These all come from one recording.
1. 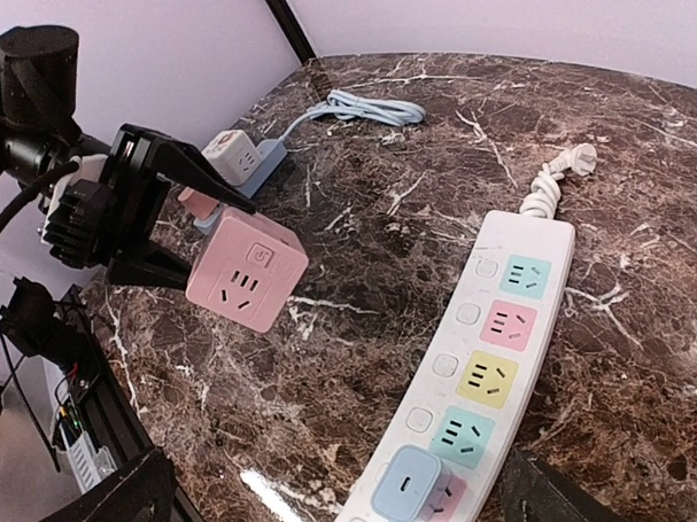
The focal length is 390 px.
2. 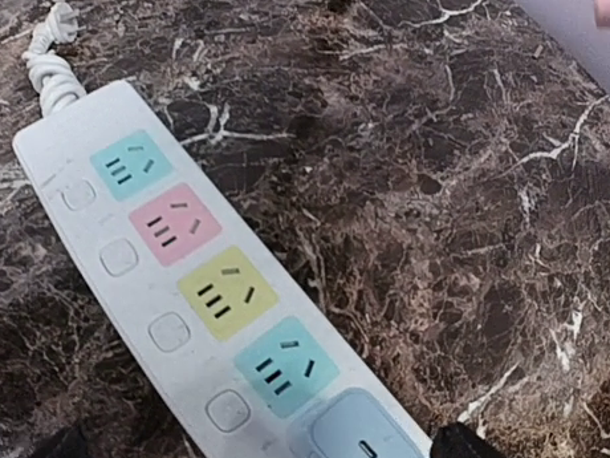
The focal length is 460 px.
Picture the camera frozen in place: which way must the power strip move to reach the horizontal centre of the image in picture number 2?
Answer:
Right.
